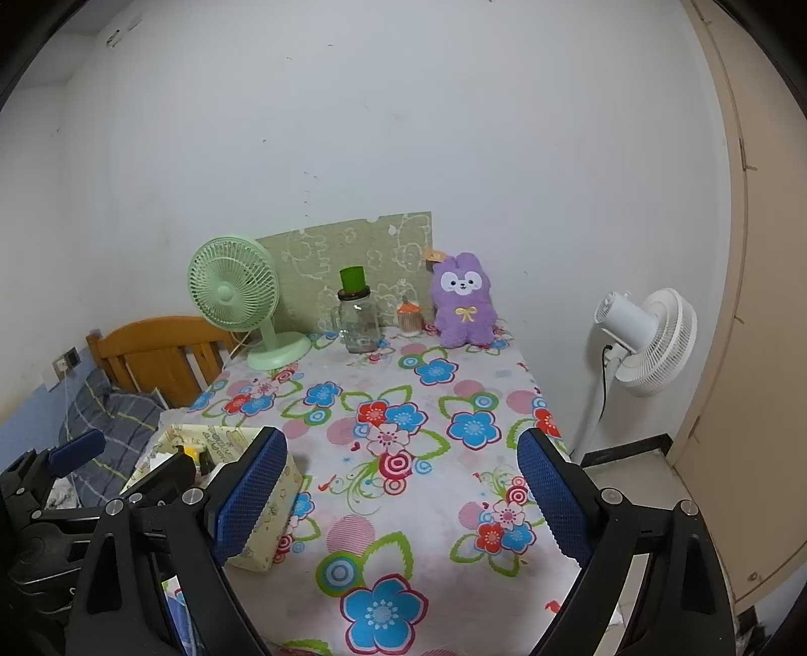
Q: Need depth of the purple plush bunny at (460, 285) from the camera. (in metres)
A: Looking through the camera, the purple plush bunny at (460, 285) is about 0.656 m away.
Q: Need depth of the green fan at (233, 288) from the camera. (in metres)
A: Looking through the camera, the green fan at (233, 288) is about 0.543 m away.
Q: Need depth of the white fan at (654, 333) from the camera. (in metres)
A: Looking through the camera, the white fan at (654, 333) is about 0.555 m away.
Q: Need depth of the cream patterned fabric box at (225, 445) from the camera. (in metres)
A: Looking through the camera, the cream patterned fabric box at (225, 445) is about 0.354 m away.
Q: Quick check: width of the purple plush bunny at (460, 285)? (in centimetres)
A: The width across the purple plush bunny at (460, 285) works out to 12.2 cm.
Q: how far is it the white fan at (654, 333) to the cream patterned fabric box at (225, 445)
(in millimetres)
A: Going straight from the white fan at (654, 333) to the cream patterned fabric box at (225, 445) covers 873 mm.
